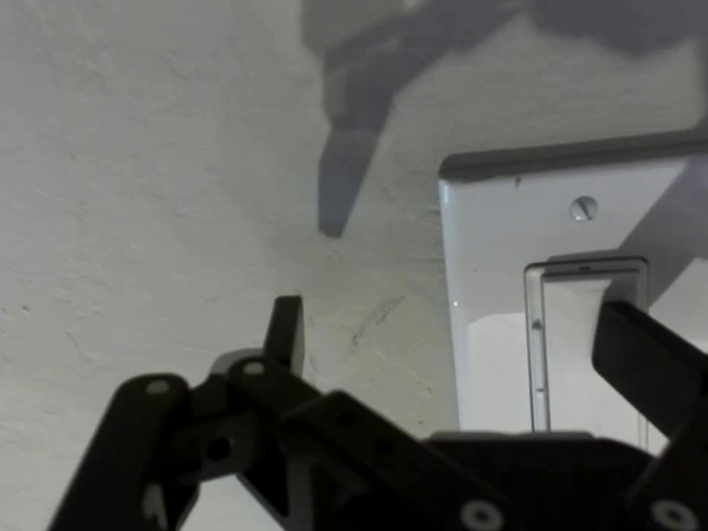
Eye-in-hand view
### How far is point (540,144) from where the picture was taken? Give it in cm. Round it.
16 cm.

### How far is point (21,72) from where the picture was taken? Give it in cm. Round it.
18 cm.

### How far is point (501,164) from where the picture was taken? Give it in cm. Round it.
16 cm.

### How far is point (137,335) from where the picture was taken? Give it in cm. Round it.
21 cm.

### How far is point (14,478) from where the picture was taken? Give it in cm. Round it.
24 cm.

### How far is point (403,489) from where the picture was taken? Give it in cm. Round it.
7 cm.

